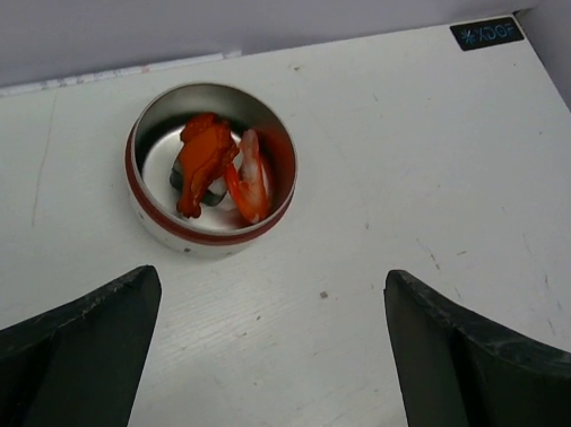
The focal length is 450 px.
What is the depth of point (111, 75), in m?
0.35
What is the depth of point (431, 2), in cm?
44.4
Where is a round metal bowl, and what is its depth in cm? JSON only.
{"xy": [219, 233], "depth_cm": 27.9}
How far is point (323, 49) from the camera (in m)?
0.42
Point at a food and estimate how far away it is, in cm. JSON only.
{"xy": [244, 182], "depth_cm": 31.8}
